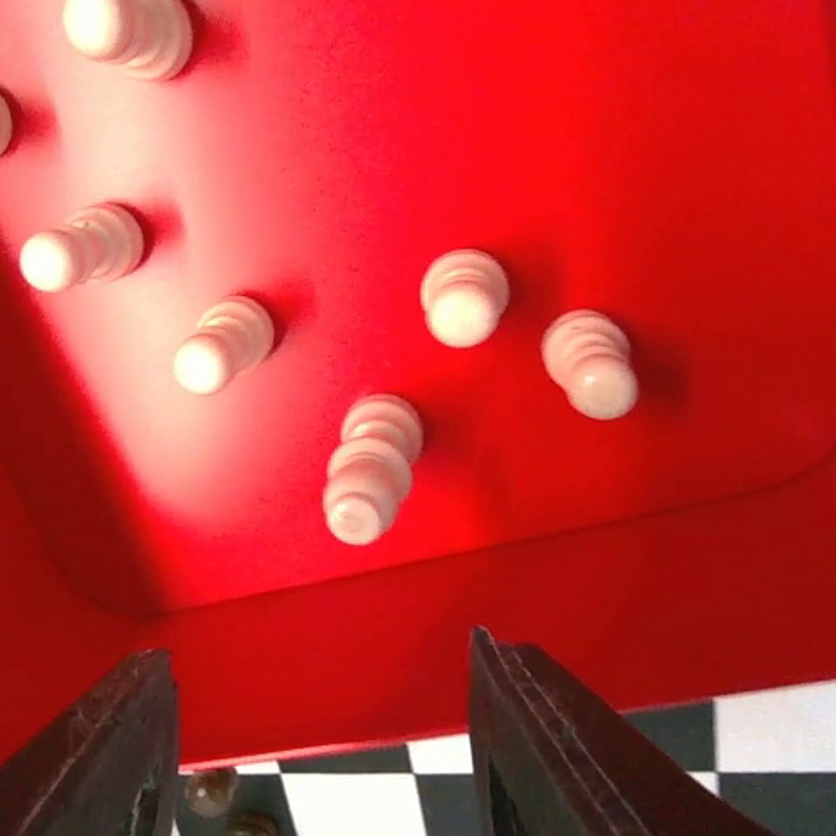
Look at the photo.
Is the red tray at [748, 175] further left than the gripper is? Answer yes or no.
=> No
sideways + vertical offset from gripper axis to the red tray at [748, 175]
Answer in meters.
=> Right 0.071 m, then up 0.055 m
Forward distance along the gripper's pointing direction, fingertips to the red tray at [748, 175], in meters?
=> 0.067 m
